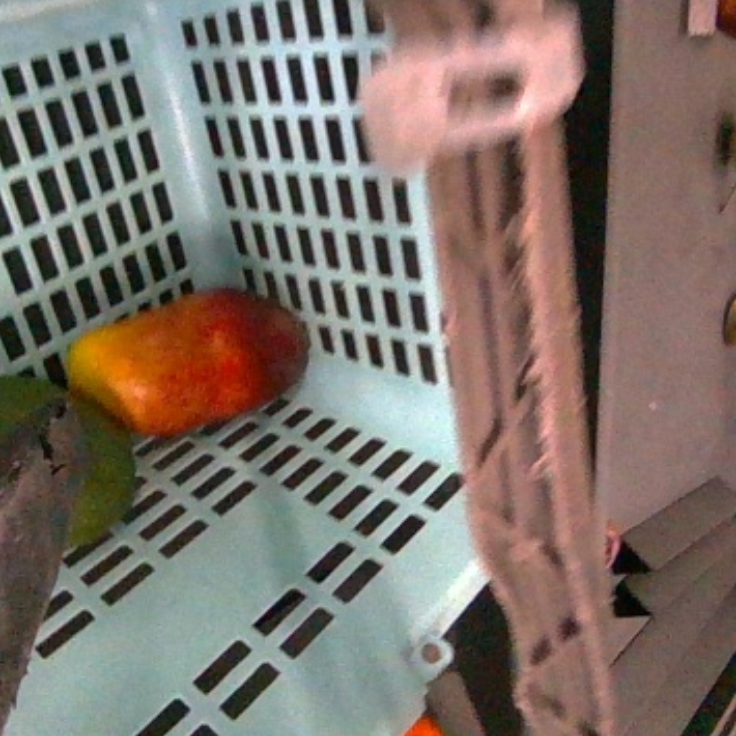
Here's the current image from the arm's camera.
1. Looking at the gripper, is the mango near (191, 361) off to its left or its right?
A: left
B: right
A: left
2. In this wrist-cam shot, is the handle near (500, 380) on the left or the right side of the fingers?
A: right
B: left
A: right
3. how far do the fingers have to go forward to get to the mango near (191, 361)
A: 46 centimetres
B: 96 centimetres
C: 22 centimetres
C: 22 centimetres
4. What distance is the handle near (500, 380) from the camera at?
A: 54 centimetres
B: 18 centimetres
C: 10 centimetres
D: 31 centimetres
C: 10 centimetres
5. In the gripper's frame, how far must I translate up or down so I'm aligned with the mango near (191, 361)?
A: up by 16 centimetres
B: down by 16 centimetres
B: down by 16 centimetres
